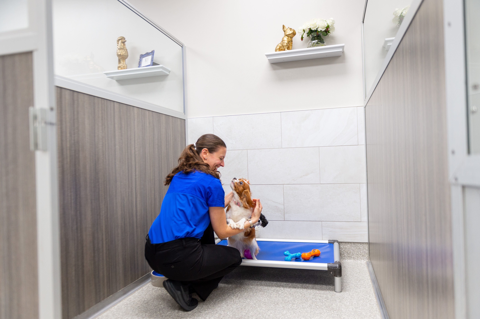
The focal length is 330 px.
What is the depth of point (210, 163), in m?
2.140
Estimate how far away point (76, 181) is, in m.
1.854
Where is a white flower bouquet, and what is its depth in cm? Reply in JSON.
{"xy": [318, 27], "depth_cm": 264.1}
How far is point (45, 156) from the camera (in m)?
1.155
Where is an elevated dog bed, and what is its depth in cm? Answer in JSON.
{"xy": [296, 246], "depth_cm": 258.1}
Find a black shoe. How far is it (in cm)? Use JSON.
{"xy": [180, 294], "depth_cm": 196.1}
